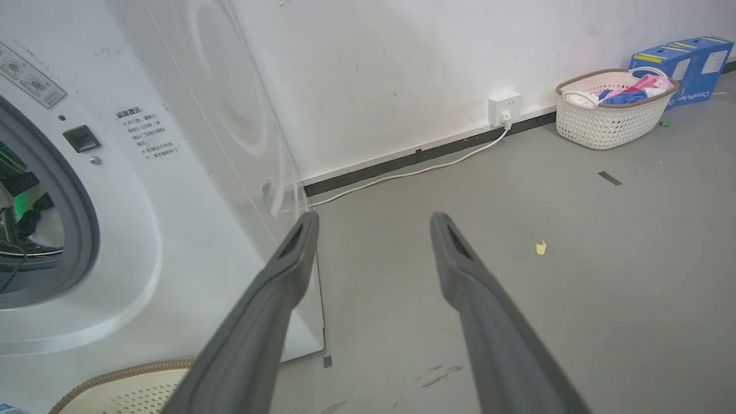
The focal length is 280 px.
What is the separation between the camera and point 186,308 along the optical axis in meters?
0.37

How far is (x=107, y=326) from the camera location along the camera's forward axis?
1.227 ft

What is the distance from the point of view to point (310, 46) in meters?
0.70

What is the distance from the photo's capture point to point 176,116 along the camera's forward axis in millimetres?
240

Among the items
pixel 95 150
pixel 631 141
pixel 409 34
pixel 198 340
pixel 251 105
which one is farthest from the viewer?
pixel 631 141

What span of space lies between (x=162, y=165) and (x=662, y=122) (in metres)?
1.29

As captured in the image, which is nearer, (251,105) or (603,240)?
(251,105)

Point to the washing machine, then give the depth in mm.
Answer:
(190, 172), 267 mm

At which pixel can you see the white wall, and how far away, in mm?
(403, 58), 761 mm

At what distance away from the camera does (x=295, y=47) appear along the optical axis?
2.287 feet

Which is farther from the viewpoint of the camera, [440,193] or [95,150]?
[440,193]

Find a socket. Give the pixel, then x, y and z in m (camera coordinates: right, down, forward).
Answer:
(504, 107), at (0.434, -0.300, 0.879)

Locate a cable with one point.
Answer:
(415, 174)

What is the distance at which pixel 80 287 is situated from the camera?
1.120ft

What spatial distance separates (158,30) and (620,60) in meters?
1.28

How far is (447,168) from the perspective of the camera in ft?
2.96

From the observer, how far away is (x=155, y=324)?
1.235 feet

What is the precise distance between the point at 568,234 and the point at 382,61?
2.055ft

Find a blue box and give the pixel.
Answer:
[690, 64]

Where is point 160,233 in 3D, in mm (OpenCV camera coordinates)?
(-223, 33, 299)

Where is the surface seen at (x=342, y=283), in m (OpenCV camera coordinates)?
(-0.055, 0.186, 0.650)

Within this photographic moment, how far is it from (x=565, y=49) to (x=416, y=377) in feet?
3.31
